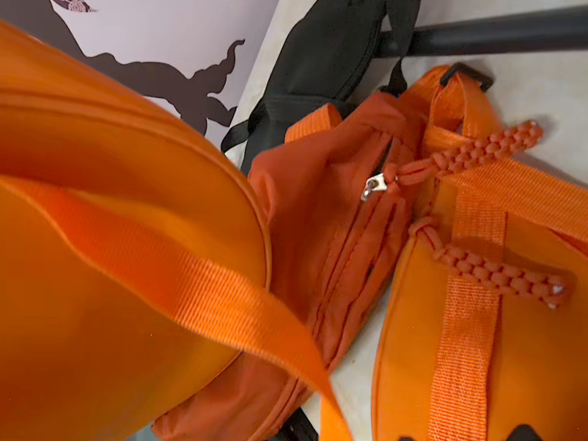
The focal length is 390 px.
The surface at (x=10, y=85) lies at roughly 0.105 m from the camera.
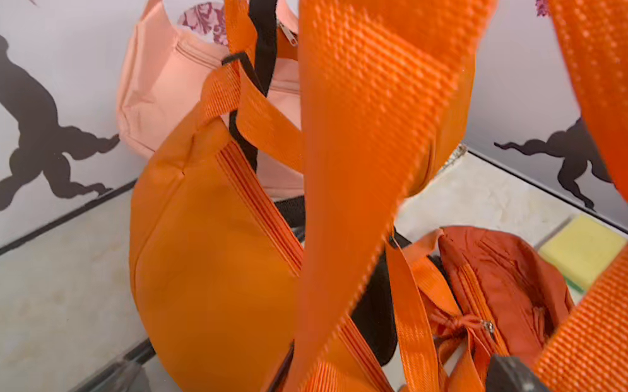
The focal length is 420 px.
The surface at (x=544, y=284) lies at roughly 0.488 m from the camera.
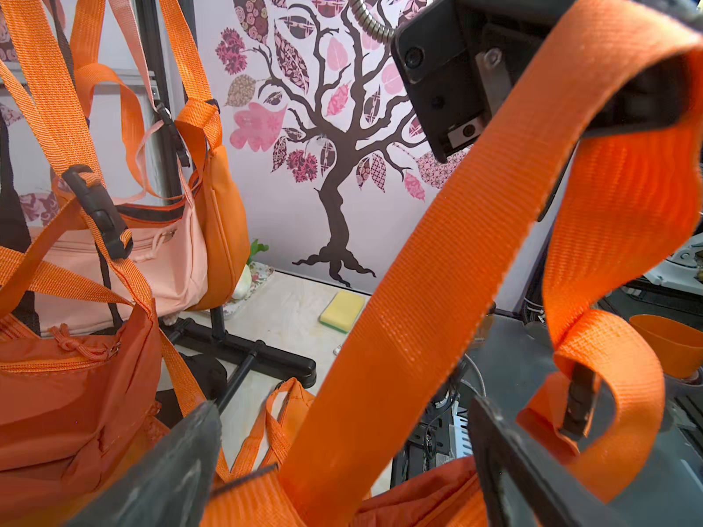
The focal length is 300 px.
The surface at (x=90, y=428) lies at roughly 0.181 m from the camera.
